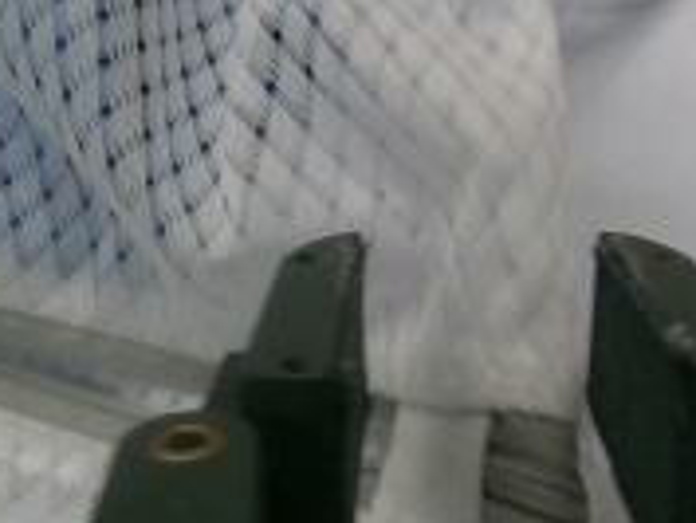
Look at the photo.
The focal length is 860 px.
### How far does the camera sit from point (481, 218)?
About 108 mm.

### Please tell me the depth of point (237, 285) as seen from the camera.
About 131 mm.

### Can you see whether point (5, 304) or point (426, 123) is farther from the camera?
Point (5, 304).

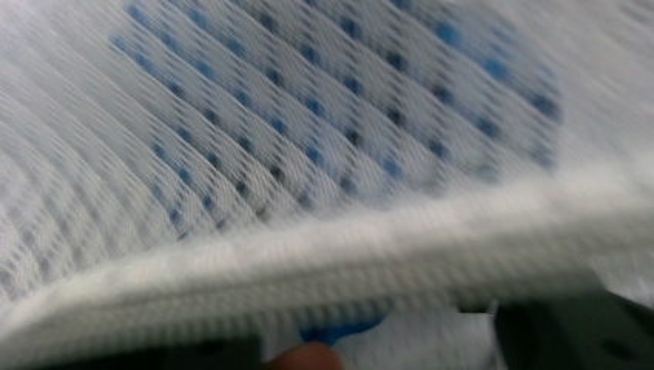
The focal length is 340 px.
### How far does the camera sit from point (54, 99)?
About 121 mm.

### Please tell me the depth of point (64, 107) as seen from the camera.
About 121 mm.

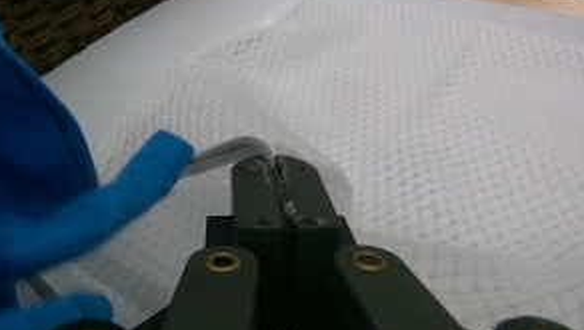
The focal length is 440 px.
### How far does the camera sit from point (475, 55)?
About 291 mm.

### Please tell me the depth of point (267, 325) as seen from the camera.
About 82 mm.

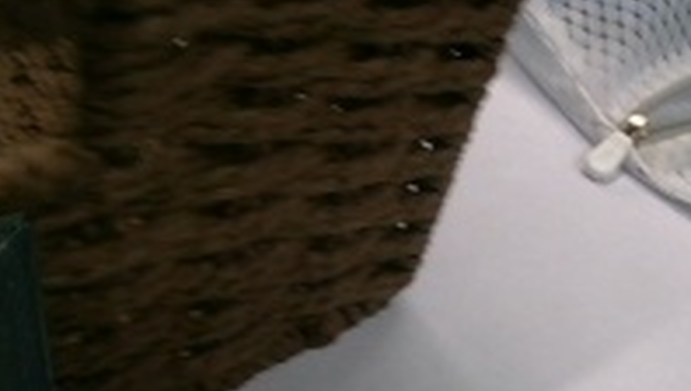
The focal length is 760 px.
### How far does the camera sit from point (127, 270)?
About 126 mm.

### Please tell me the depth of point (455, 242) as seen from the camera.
About 219 mm.

